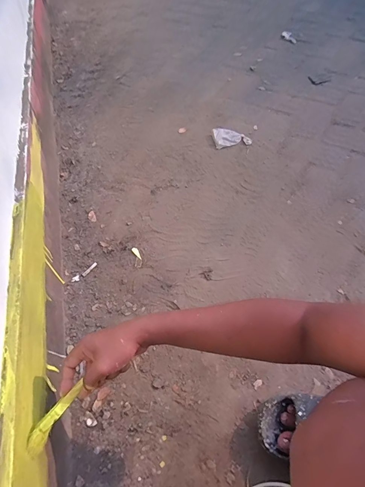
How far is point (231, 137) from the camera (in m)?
1.03
